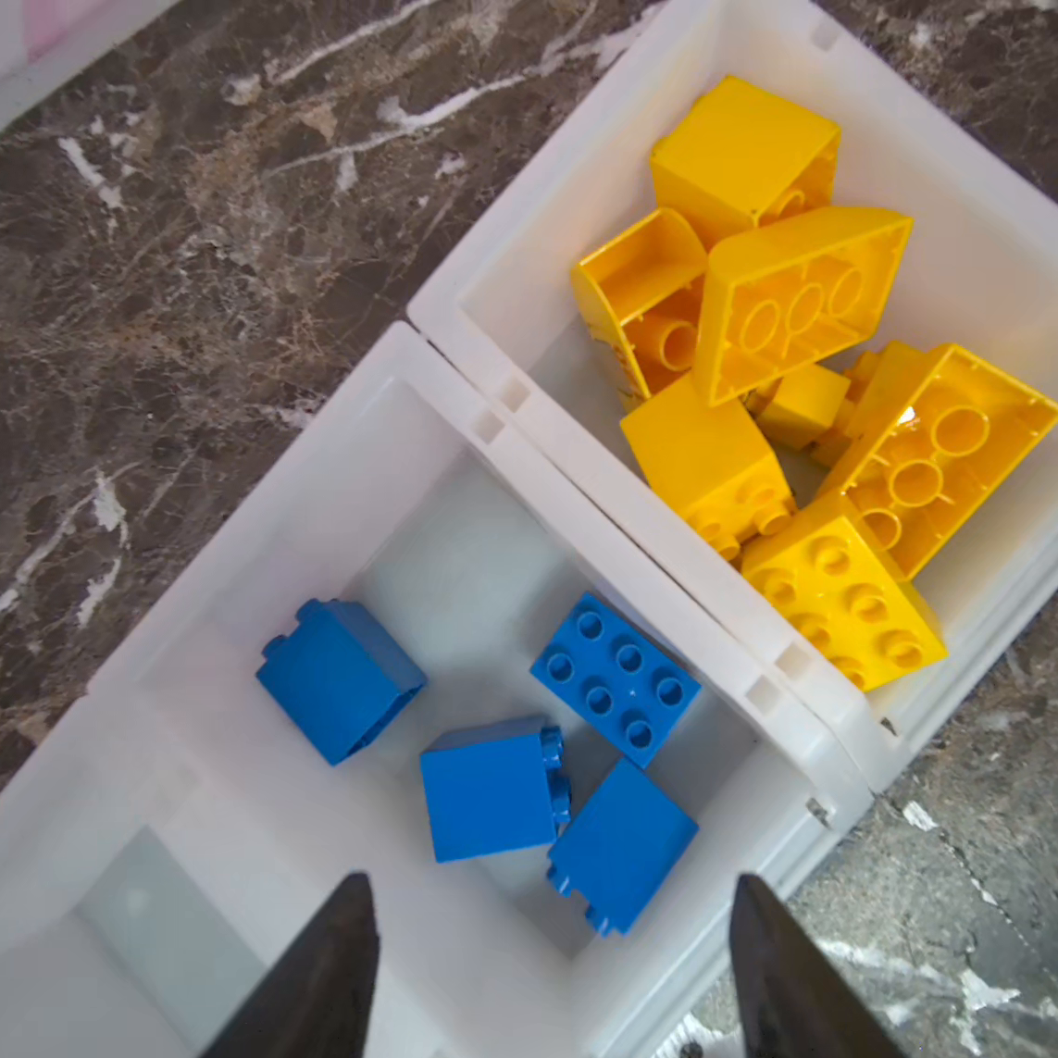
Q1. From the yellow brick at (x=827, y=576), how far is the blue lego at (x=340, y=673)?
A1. Around 14.6 cm.

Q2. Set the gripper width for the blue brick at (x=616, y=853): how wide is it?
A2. 3.3 cm, roughly.

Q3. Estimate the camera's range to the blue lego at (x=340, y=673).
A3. 19.6 cm from the camera.

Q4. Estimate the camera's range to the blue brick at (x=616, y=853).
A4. The blue brick at (x=616, y=853) sits about 20.2 cm away.

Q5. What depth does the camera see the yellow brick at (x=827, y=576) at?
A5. I'd say 16.4 cm.

